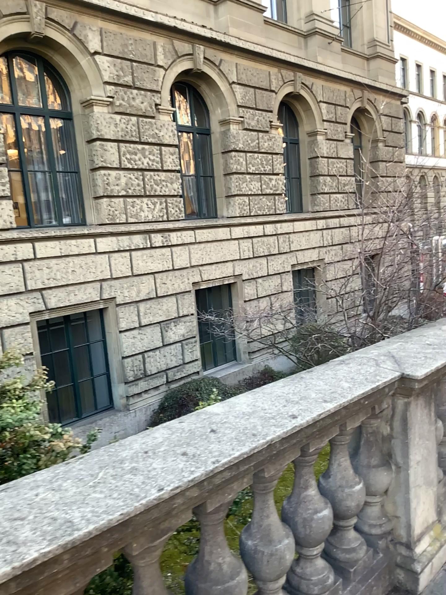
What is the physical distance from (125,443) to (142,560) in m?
0.30

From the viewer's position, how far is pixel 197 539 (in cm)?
203

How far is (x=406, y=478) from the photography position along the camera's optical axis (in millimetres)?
2250

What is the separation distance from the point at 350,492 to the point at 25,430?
136 centimetres

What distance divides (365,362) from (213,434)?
0.99 m

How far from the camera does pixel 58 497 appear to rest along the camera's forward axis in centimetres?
110

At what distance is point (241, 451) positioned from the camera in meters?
1.35

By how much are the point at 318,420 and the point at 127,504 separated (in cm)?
78

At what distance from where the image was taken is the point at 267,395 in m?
1.80

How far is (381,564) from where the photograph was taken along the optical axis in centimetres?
221

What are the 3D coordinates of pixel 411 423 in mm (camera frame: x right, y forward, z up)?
(844, 2191, -589)

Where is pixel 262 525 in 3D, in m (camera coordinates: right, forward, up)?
(0.14, 1.71, -0.81)

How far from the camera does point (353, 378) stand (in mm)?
1971

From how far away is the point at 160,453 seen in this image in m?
1.30

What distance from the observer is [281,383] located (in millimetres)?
1960

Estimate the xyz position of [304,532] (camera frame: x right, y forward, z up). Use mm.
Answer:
(319, 1901, -933)
